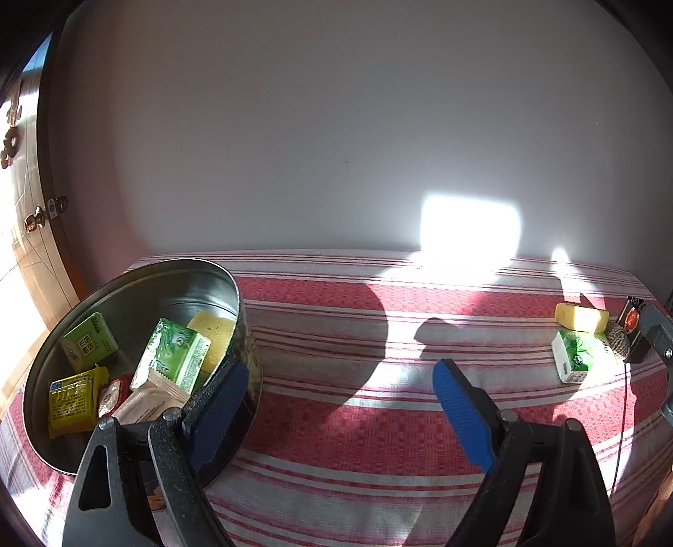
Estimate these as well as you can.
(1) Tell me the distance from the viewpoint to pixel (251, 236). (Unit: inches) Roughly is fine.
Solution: 17 in
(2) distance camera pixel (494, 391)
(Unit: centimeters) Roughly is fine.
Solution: 17 cm
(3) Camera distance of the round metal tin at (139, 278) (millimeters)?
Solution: 256 mm
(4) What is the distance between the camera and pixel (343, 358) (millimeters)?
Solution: 222 mm
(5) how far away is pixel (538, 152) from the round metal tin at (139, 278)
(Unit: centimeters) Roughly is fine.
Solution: 60 cm
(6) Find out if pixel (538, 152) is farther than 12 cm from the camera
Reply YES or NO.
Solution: YES
